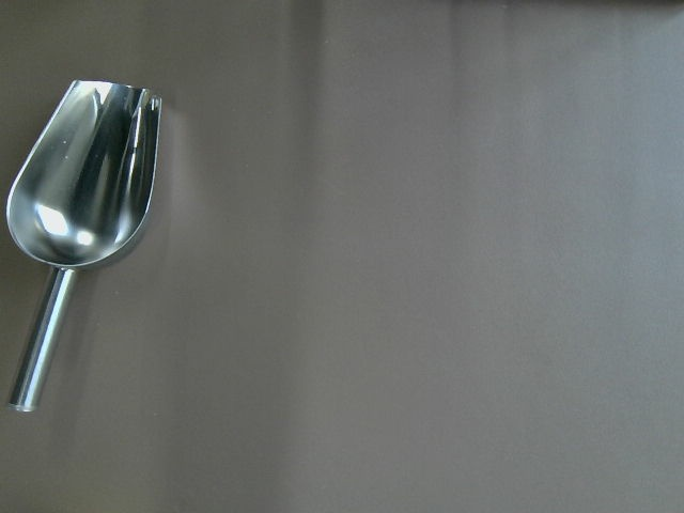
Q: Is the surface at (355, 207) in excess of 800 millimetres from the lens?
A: No.
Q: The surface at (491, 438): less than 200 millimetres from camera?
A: No.
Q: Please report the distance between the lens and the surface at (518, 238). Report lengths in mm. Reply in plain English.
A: Maybe 358 millimetres.
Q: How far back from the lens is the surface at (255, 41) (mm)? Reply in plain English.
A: That's 377 millimetres.
